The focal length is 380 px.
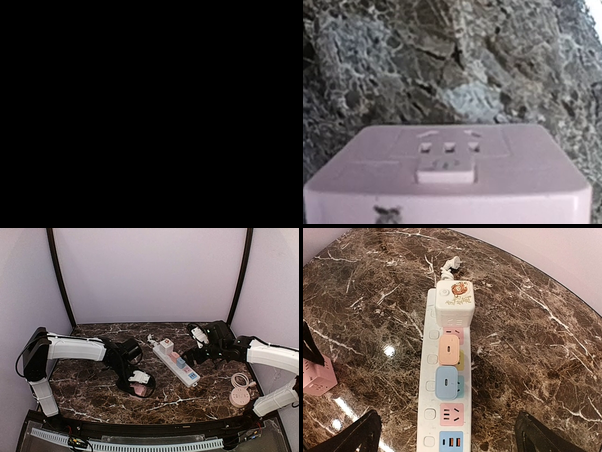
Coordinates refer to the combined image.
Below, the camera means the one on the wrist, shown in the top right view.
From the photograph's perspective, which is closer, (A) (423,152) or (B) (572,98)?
(A) (423,152)

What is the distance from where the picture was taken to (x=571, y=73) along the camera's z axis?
0.12m

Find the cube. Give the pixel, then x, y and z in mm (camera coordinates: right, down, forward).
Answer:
[449,219], at (-1, 20, 71)

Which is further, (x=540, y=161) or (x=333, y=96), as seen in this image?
(x=333, y=96)

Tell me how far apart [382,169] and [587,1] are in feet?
0.28

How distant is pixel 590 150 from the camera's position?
12.9 centimetres

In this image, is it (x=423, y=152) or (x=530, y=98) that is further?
(x=530, y=98)

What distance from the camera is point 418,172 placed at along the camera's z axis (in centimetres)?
7.7

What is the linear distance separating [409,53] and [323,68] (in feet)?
0.10

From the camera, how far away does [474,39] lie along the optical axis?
0.12 metres

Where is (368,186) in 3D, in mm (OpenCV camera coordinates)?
(-17, 15, 75)

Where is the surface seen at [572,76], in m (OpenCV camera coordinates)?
(0.040, -0.011, 0.125)

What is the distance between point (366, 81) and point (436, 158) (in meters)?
0.05

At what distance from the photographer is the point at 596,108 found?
0.13 metres

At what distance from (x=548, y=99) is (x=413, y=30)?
51 mm

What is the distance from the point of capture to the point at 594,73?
0.12 metres

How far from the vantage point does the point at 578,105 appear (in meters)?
0.13

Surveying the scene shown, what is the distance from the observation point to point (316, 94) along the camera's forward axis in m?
0.13
